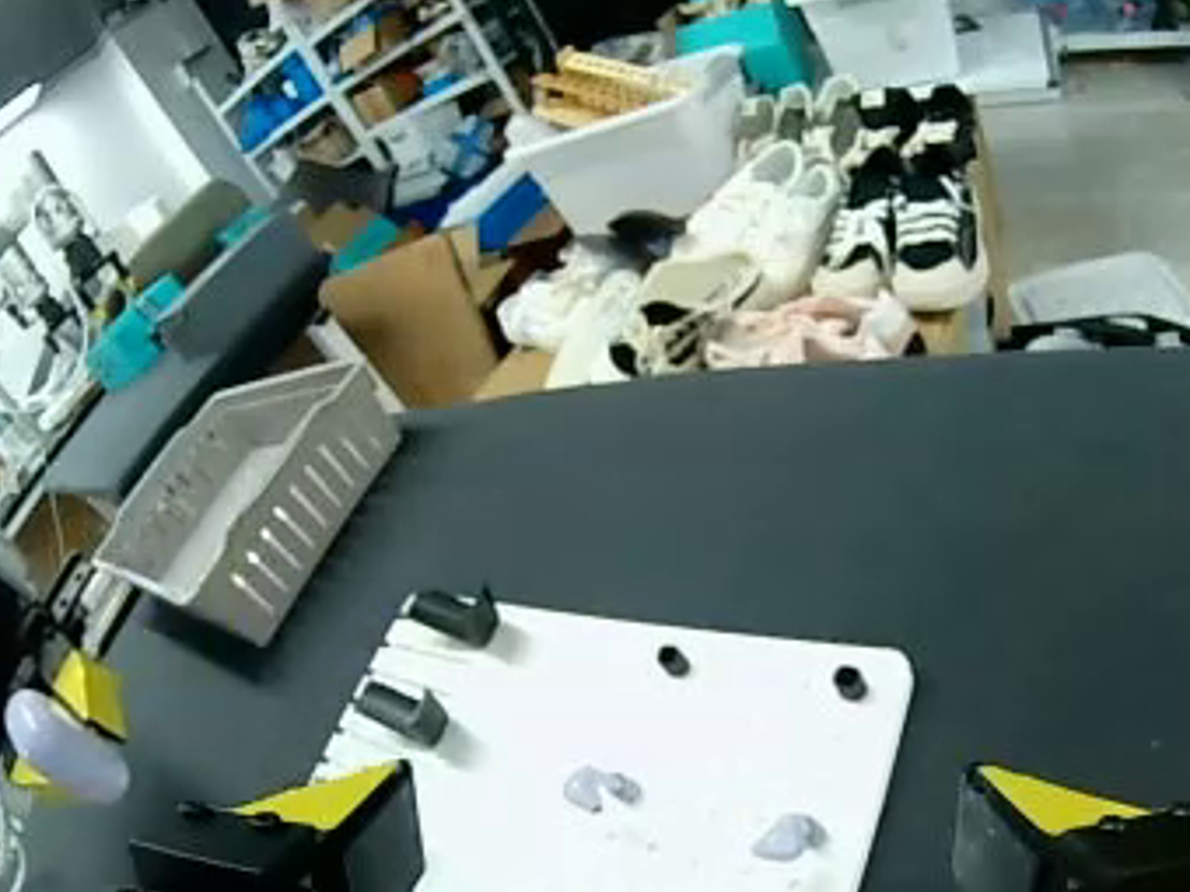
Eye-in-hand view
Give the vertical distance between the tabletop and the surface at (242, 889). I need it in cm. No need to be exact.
22 cm
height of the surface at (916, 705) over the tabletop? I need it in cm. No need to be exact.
0 cm
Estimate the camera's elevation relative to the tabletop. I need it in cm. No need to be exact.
26 cm
